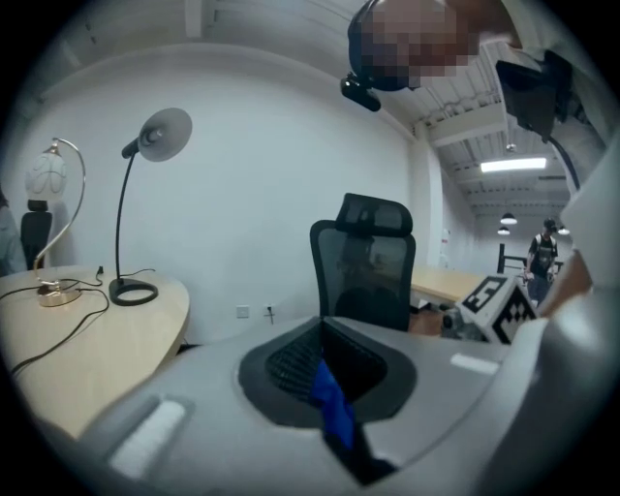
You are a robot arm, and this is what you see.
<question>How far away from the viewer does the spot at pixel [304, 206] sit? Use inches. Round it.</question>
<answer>Maybe 39 in.</answer>
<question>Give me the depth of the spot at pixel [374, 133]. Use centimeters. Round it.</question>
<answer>That's 125 cm.</answer>
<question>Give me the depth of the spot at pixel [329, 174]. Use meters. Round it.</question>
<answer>The camera is 1.06 m from the spot at pixel [329, 174].</answer>
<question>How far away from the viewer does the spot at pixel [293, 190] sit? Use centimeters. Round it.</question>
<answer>Somewhere near 94 cm.</answer>
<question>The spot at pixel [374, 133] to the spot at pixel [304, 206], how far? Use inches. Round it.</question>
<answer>47 in</answer>
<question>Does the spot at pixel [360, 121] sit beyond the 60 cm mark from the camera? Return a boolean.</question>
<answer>true</answer>
